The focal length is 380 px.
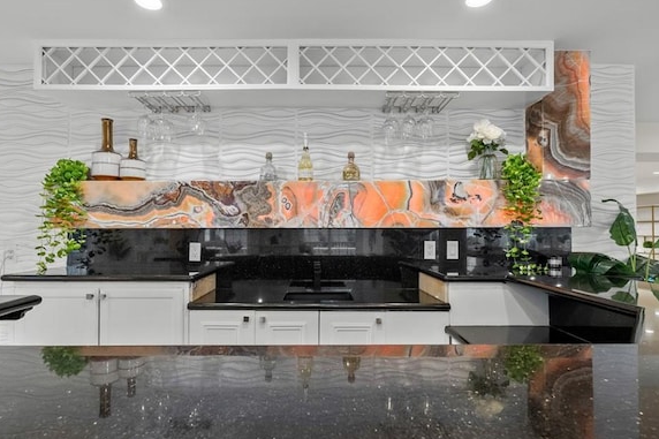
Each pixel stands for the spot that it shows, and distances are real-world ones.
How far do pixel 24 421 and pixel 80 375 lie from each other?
0.15 m

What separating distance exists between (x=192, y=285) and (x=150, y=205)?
0.73 metres

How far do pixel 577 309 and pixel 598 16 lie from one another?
1.72 metres

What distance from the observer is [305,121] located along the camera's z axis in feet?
9.77

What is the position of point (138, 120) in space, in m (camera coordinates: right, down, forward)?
(-1.39, -0.72, 2.75)

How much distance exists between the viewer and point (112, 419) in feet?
1.51

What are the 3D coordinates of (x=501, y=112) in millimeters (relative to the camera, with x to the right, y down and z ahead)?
(1343, -837, 3012)

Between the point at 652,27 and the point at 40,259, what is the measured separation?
14.6 ft

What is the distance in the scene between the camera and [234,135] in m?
2.97

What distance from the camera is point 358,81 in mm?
2503

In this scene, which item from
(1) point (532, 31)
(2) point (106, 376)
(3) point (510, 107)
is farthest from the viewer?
(3) point (510, 107)

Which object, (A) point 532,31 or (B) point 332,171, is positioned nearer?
(A) point 532,31

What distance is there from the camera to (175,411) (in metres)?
0.48

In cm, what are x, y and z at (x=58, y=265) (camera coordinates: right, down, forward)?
(-207, 35, 286)

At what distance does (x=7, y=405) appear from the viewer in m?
0.49

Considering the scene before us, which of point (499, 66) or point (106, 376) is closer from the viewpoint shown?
point (106, 376)

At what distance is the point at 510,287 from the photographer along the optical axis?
7.38 ft

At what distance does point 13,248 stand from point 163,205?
1283mm

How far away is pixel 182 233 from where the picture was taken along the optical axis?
2882mm

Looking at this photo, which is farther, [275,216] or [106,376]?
[275,216]

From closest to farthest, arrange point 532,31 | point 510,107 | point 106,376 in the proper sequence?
1. point 106,376
2. point 532,31
3. point 510,107

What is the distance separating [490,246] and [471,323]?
0.88 m

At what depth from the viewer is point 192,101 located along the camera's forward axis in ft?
8.82
